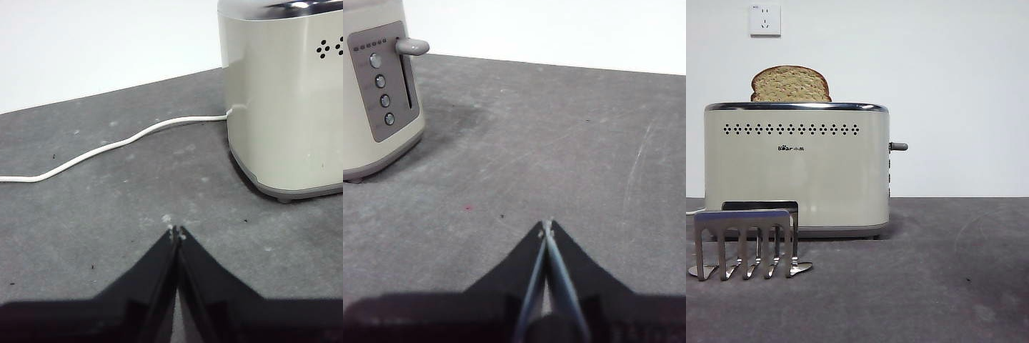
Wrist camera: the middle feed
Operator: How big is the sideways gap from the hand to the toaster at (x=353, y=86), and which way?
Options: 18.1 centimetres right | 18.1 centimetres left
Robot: 18.1 centimetres left
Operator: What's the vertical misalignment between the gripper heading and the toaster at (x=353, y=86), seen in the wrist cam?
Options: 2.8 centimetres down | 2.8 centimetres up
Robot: 2.8 centimetres up
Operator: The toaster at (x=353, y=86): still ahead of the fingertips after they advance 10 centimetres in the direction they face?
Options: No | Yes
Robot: Yes
